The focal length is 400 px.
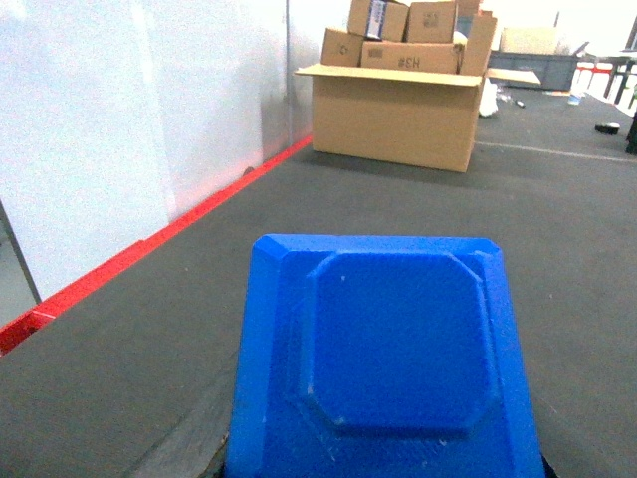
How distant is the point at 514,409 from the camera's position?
64 mm

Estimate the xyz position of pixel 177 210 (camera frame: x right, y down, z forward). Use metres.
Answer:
(-0.310, -0.078, 0.832)

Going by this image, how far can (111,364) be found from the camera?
1.549 ft

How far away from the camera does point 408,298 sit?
0.067 meters

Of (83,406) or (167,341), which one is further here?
(167,341)

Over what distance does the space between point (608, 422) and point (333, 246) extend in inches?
19.38

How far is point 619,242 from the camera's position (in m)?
0.786

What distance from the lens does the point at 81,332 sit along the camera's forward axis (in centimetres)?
52.2

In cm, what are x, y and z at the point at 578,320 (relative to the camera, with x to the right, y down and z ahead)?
(35.8, 10.3, 57.0)

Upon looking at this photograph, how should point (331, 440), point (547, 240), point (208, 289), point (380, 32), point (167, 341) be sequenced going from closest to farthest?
point (331, 440)
point (167, 341)
point (208, 289)
point (547, 240)
point (380, 32)

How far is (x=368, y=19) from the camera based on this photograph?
1.076 meters

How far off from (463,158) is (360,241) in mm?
1112

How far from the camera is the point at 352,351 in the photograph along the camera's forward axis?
2.49 inches

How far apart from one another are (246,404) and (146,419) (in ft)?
1.364

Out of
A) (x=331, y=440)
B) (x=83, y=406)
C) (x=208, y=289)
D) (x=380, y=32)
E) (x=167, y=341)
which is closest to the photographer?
(x=331, y=440)

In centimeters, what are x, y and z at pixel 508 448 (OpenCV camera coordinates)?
(2.8, 3.1, 6.1)

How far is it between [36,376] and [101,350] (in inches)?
2.67

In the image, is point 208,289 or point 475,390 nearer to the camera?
point 475,390

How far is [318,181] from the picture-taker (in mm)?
1029

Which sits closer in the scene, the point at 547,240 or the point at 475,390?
the point at 475,390

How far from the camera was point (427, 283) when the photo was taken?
0.222 ft

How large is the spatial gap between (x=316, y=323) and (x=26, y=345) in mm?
581

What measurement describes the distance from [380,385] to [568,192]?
1.143 meters
